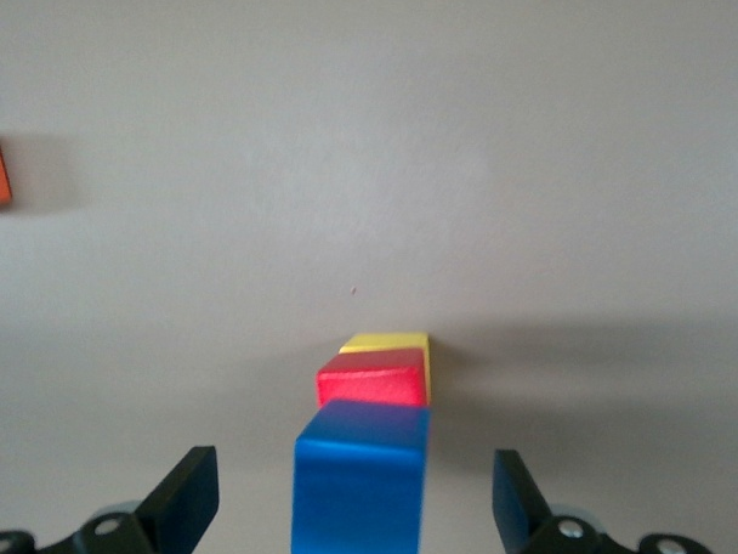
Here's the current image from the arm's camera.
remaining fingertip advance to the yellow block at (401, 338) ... 13.8 centimetres
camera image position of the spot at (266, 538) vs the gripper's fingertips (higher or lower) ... lower
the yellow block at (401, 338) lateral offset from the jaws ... 1.8 centimetres to the right
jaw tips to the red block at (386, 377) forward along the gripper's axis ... 5.2 centimetres
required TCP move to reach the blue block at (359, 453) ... 0.0 centimetres to the left, 0.4 centimetres up and 0.2 centimetres back
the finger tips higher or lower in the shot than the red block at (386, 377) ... lower
